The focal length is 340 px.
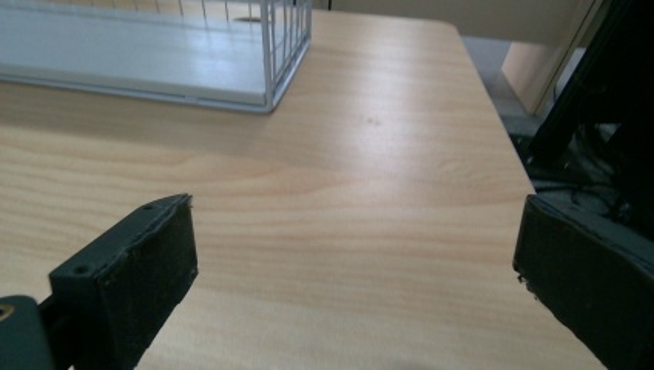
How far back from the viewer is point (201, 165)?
7.72 inches

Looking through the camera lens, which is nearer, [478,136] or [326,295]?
[326,295]

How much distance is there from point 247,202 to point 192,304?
0.06 m

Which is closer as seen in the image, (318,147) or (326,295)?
(326,295)

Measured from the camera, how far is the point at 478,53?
2.43 m

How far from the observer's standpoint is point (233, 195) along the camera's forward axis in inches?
7.05

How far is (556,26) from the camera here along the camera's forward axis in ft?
4.92

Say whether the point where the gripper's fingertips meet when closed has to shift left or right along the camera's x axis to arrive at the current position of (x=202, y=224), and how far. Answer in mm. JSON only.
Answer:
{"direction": "left", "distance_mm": 69}

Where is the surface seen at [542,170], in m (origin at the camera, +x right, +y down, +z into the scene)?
(0.827, -0.055, 1.277)

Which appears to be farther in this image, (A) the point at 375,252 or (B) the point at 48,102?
(B) the point at 48,102

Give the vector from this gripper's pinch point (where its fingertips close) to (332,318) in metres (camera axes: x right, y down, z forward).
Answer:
(-0.007, 0.046, 0.018)

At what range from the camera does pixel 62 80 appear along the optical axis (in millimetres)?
261

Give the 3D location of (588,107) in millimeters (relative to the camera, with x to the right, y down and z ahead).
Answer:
(947, -280, 1202)

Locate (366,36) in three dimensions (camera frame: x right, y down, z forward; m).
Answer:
(0.044, -0.165, 0.372)

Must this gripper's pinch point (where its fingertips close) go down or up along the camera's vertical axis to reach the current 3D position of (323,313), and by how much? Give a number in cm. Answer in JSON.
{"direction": "down", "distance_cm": 4.4}

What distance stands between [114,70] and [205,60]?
0.07 m

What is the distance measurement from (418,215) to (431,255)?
0.99 inches

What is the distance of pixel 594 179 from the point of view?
4.017 ft

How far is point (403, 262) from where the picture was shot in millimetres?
150

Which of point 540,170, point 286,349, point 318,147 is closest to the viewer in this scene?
point 286,349

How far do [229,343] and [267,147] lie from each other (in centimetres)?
12.1

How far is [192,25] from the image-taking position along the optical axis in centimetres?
34.2

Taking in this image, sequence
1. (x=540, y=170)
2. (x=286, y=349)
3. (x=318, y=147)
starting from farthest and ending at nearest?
(x=540, y=170) > (x=318, y=147) > (x=286, y=349)

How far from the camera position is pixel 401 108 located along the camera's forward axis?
0.25 m

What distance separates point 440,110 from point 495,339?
173 millimetres

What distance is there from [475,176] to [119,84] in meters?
0.26

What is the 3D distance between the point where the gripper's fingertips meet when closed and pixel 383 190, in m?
0.08
